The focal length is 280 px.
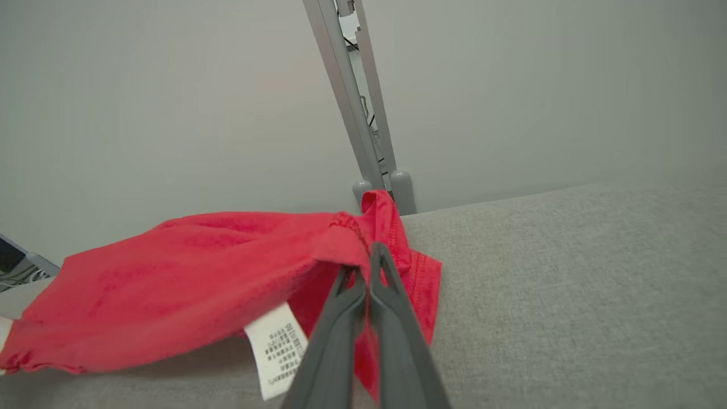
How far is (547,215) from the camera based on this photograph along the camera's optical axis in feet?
0.67

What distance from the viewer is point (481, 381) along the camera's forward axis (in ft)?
0.44

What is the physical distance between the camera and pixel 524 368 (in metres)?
0.13

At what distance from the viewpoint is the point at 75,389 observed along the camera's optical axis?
203 millimetres

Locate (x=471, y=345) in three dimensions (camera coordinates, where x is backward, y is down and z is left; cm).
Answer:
(-14.8, 6.4, -5.8)

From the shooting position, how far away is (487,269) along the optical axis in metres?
0.18

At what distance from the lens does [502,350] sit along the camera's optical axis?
142 mm

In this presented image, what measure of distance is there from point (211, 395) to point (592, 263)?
24.4 cm

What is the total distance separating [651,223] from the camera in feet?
0.57

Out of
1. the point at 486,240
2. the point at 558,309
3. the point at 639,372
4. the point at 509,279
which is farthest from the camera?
the point at 486,240

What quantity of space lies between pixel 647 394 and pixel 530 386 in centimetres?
4.6

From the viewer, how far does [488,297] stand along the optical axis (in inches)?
6.55

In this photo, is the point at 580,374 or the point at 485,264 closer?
the point at 580,374

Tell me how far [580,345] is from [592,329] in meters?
0.01

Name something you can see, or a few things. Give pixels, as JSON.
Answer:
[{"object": "label", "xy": [279, 347]}, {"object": "garment", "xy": [188, 273]}, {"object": "post", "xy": [352, 113]}]

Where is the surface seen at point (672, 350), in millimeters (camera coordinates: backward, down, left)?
(-120, 57, -142)

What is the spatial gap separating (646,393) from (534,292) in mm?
63

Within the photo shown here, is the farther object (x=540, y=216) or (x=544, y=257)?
(x=540, y=216)
